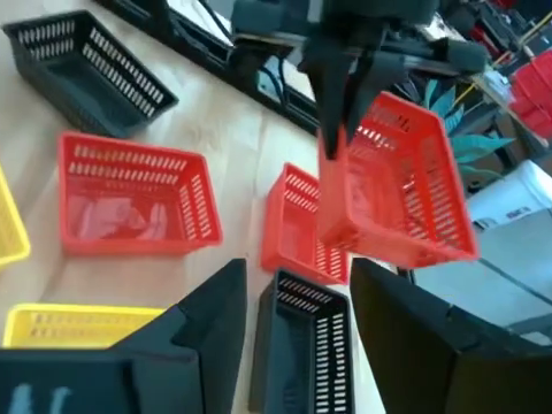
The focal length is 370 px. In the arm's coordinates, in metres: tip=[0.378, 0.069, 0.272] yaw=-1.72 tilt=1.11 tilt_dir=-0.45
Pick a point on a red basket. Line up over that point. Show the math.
Red basket: pixel (392, 216)
Where the gripper would land: (95, 413)
Offset right in the image: about 0.182 m
Offset up in the image: about 0.151 m
Image right, in the arm's axes = (cos(yaw), sin(yaw)) = (cos(-1.72), sin(-1.72)) = (-0.149, -0.989)
Image up, in the arm's axes = (-sin(yaw), cos(yaw)) = (0.989, -0.149)
Move = offset right * image right + offset up * image up = 0.182 * (-0.149, -0.989) + 0.151 * (0.989, -0.149) = (0.122, -0.202) m
Goal = tip + move = (0.378, 0.069) + (0.122, -0.202) = (0.500, -0.133) m
Distance to move = sqrt(0.122^2 + (-0.202)^2) = 0.236 m
Lined up before moving (within 0.02 m)? 0.236 >= 0.02, so no
